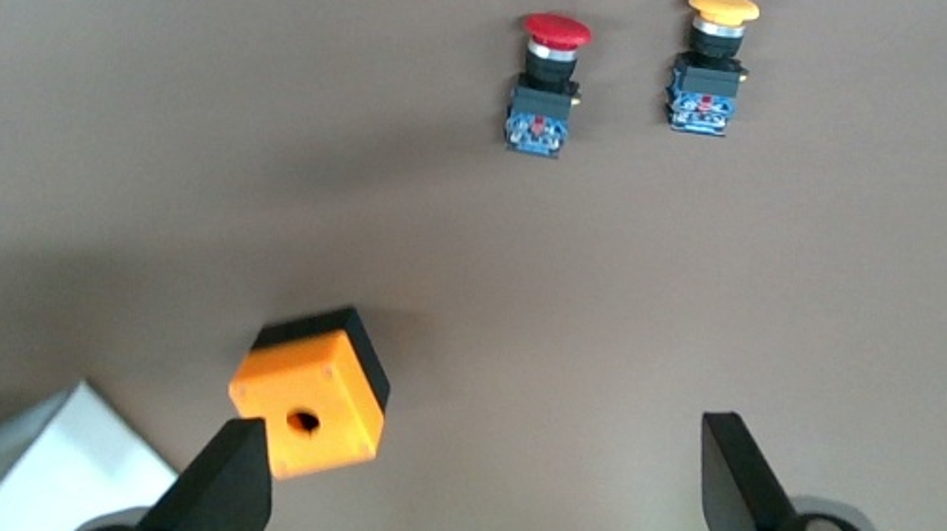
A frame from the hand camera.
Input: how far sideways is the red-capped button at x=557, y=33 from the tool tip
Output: right 0.026 m
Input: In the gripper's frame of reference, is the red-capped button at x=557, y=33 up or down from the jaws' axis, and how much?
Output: up 0.101 m
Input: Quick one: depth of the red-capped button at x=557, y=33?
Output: 0.402 m
